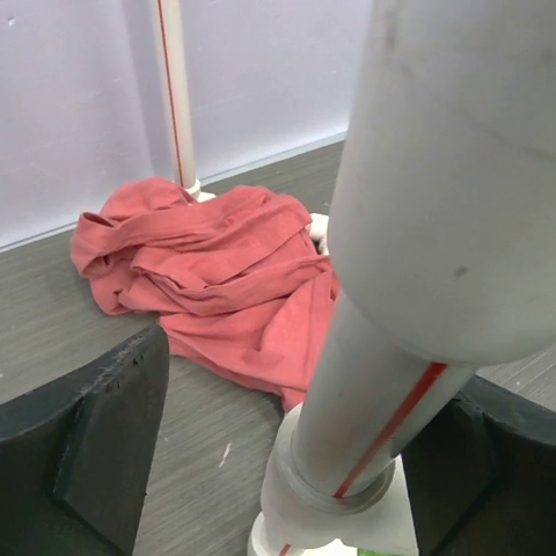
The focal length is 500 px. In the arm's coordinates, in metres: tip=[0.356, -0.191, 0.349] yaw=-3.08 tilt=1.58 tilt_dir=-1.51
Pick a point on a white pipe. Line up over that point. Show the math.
White pipe: at (360, 418)
Spot straight below the gripper: below the picture
Offset right in the picture ≈ 0.016 m
Offset up in the picture ≈ -0.040 m (measured parallel to the ground, though from here the point appears above the landing spot)
Picture right, in the arm's axes = (cos(yaw), sin(yaw)) = (cos(-3.08), sin(-3.08)) = (-0.998, -0.062)
Picture up, in the arm's axes = (-sin(yaw), cos(yaw)) = (0.062, -0.998)
Move = offset right × picture right + offset up × picture up = 0.016 × (-0.998, -0.062) + (-0.040) × (0.062, -0.998) = (-0.018, 0.039) m
Target = tip + move = (0.356, -0.191) + (-0.018, 0.039) = (0.338, -0.152) m
Length of the move = √((-0.018)² + 0.039²) = 0.043 m
Lined up before the move (within 0.02 m)? 0.043 ≥ 0.02, so no
